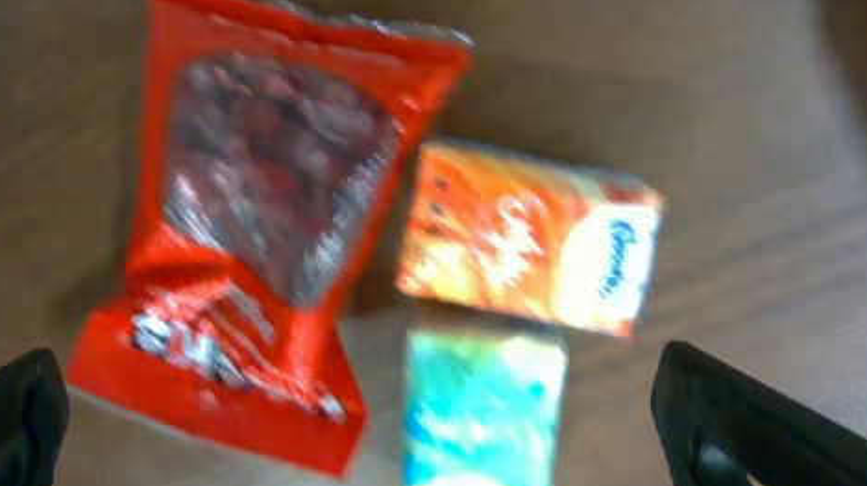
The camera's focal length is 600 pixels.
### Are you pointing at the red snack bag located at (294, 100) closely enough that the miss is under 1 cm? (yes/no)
no

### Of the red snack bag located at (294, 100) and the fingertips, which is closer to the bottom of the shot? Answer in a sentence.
The fingertips are nearer the bottom of the shot than the red snack bag located at (294, 100).

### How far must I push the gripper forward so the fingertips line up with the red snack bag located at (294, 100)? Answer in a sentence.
Moving straight along its axis, the tool tip reaches the level of the red snack bag located at (294, 100) after 4.3 in.

